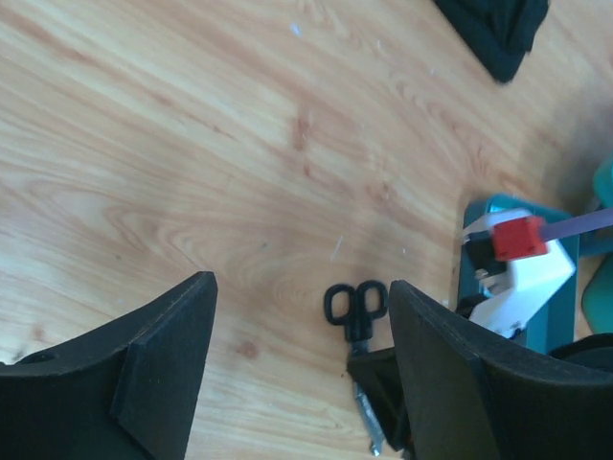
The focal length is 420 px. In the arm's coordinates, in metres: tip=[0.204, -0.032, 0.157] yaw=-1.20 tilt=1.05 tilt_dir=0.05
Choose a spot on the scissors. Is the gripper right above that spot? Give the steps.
Scissors: pixel (355, 320)
Spot straight below the gripper: (198, 278)
Gap right in the image ≈ 0.128 m
Gap up in the image ≈ -0.033 m
Image right, in the arm's axes = (cos(yaw), sin(yaw)) = (cos(-1.20), sin(-1.20)) = (0.362, -0.932)
Image up, in the arm's axes = (-sin(yaw), cos(yaw)) = (0.932, 0.362)
Move = gap right × image right + gap up × image up = 0.128 × (0.362, -0.932) + (-0.033) × (0.932, 0.362) = (0.016, -0.131) m
Target = tip + move = (0.204, -0.032) + (0.016, -0.131) = (0.220, -0.163) m
Distance to move = √(0.016² + (-0.131)²) = 0.132 m
Lined up (within 0.02 m)? 0.132 ≥ 0.02, so no
